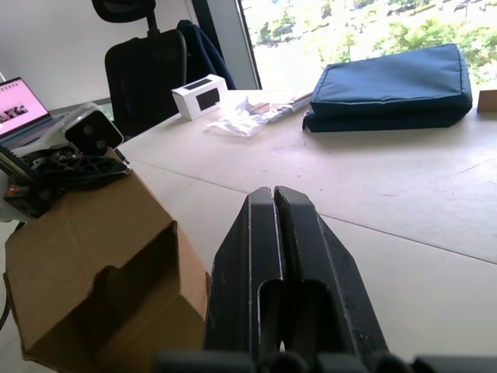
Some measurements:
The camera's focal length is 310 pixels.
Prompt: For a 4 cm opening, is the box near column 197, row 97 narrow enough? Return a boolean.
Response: False

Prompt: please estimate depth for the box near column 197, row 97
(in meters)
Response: 0.733 m.

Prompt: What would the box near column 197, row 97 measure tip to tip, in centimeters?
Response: 13.2 cm.

